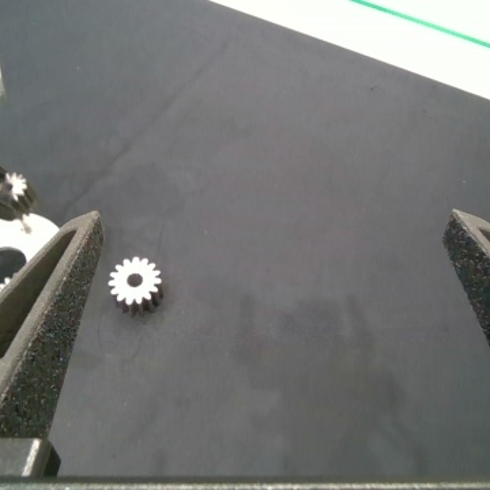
The true width of the smaller gear at (135, 283) is 4.8 cm.
As far as I can tell, the smaller gear at (135, 283) is 44.7 cm from the camera.
